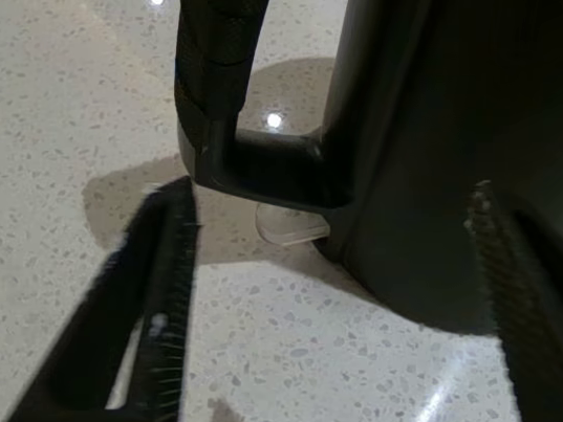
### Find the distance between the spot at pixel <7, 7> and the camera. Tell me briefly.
About 0.364 metres.

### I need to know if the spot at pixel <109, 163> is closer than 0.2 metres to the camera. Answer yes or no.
No

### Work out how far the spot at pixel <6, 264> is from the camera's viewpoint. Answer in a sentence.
That's 0.279 metres.

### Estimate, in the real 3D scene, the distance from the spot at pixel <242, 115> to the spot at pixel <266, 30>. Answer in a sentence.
It's about 0.061 metres.

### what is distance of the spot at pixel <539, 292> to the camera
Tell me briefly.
Depth: 0.105 metres.

